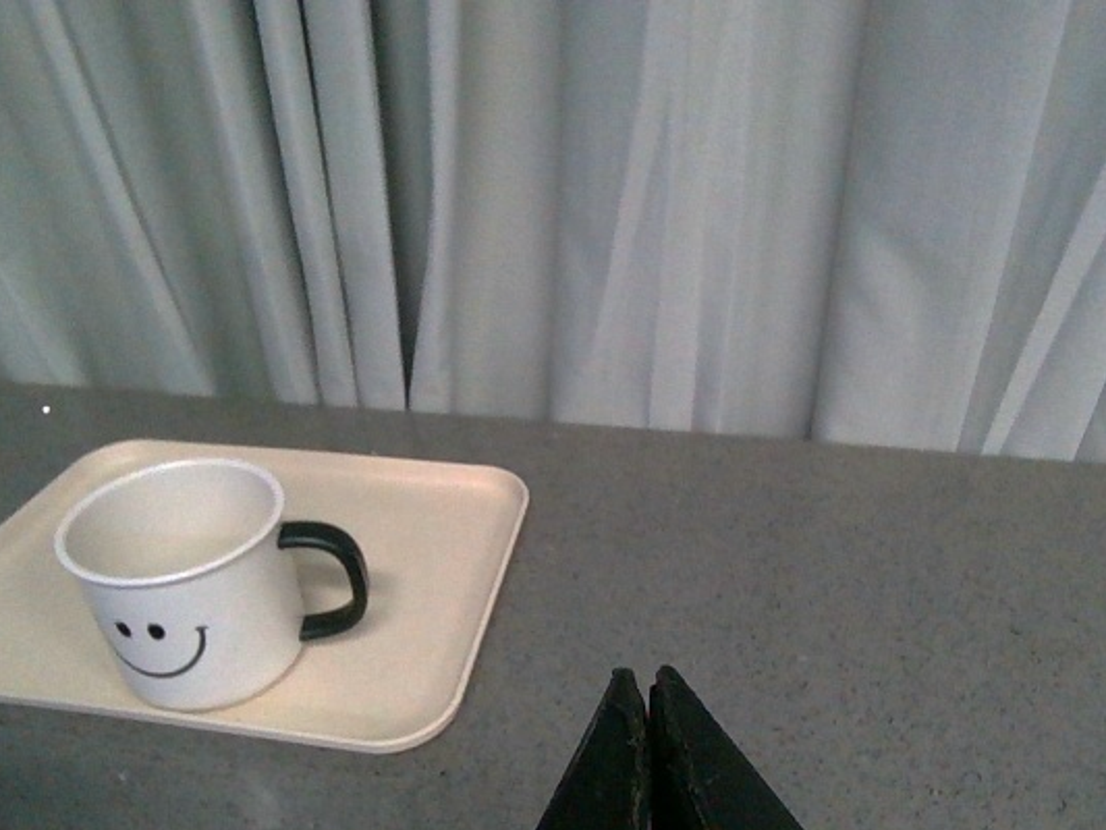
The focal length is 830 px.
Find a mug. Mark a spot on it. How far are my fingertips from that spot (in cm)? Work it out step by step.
Where the fingertips would meet: at (644, 693), depth ≈ 10.0 cm
Mug: at (175, 548), depth ≈ 41.5 cm
Ahead = object depth - fingertip depth = 41.5 - 10.0 = 31.5 cm
Right of the fingertips ≈ -21.2 cm
Down from the fingertips ≈ -0.2 cm
Straight-line distance = sqrt(ahead^2 + right^2 + down^2) = sqrt(31.5^2 + (-21.2)^2 + (-0.2)^2) = 38.0 cm
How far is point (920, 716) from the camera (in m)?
0.39
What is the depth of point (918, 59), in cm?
42.9
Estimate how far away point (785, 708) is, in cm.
39.1
